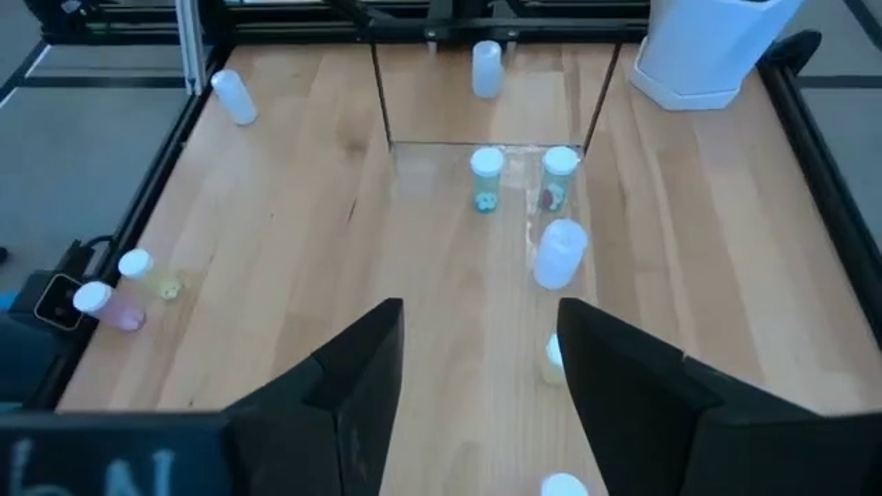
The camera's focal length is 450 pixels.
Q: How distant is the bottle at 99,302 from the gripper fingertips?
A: Around 16.1 in.
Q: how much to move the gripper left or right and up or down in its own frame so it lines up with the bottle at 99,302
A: Left 12.0 in and down 4.9 in.
